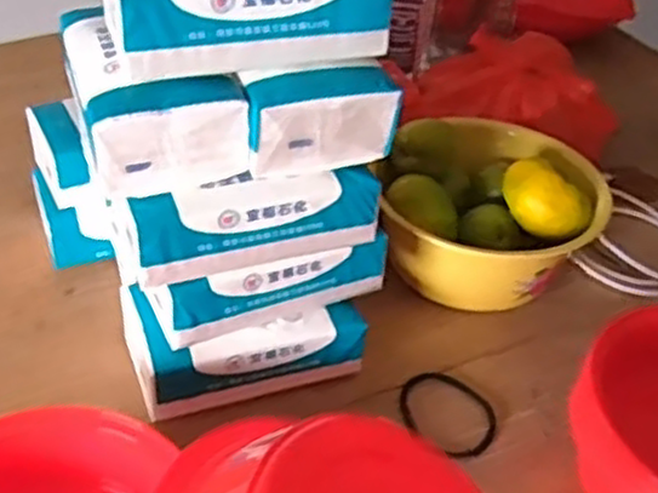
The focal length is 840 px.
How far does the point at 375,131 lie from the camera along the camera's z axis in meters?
0.51

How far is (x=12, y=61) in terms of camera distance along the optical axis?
100.0cm

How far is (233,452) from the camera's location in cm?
34.4

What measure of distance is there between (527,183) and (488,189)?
0.08 m

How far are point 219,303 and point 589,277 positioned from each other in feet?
1.13

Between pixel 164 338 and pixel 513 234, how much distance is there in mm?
291

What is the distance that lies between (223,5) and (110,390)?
29.5 centimetres

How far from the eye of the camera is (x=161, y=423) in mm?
571

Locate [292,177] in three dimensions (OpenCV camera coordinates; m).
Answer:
(-0.023, -0.043, 0.521)

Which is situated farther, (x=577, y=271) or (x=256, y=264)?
(x=577, y=271)

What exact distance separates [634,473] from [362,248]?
0.678 ft

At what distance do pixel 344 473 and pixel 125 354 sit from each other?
355 millimetres

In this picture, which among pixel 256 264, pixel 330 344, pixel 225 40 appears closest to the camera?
pixel 225 40

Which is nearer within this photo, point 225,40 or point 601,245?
point 225,40

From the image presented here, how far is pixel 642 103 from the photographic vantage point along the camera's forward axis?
991 millimetres

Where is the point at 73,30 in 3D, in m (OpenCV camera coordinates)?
(-0.170, -0.143, 0.540)

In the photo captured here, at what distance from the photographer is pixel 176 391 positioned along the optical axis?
1.838 ft

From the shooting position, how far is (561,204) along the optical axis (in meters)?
0.66

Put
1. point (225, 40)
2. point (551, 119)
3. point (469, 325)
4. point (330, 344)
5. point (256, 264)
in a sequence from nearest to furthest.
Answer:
point (225, 40)
point (256, 264)
point (330, 344)
point (469, 325)
point (551, 119)

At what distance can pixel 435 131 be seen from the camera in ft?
2.26

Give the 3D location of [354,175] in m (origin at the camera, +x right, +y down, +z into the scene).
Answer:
(0.015, -0.045, 0.529)

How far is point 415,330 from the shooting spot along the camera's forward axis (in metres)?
0.68

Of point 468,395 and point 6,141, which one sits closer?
point 468,395
